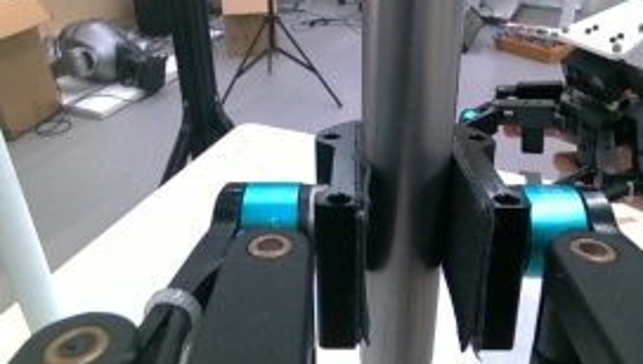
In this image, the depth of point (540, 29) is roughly 9.7 ft.
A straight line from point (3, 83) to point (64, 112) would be 1.0 ft long.
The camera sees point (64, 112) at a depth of 7.5 ft.
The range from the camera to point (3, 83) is 6.6 ft.
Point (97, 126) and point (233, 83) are 2.0 ft apart.
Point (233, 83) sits 7.8 ft from the camera.
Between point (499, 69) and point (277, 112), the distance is 4.1 ft.
